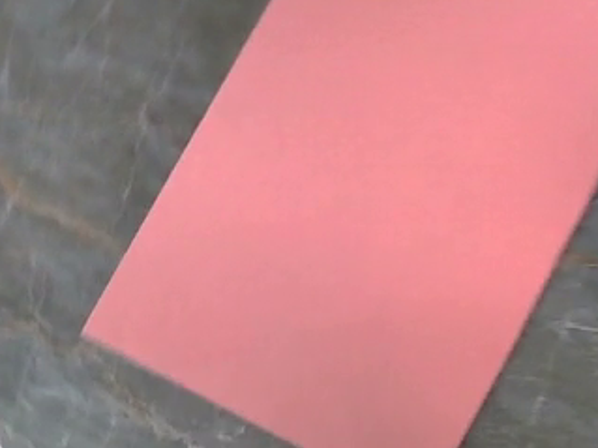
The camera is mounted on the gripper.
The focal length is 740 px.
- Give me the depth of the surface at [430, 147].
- Around 196 mm.
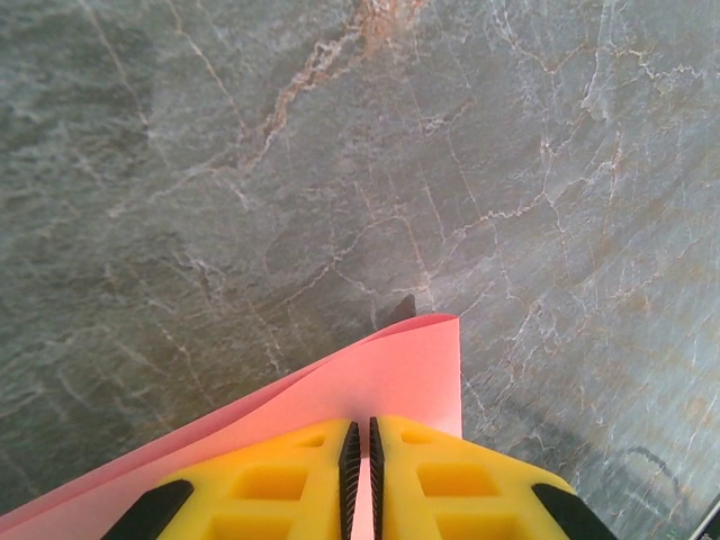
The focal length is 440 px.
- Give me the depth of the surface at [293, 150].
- Around 68 mm.
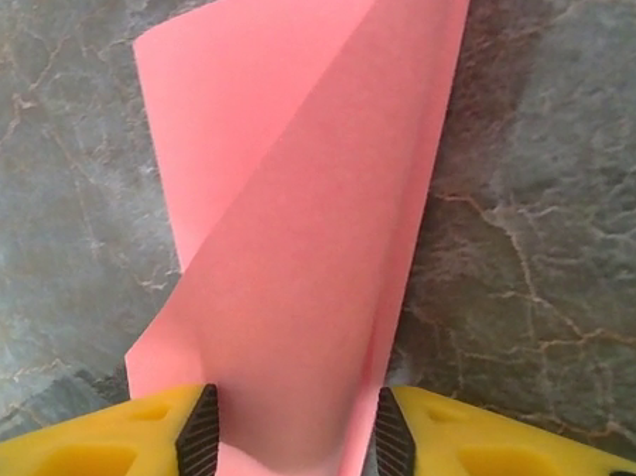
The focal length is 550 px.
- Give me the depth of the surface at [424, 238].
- Around 90 mm.
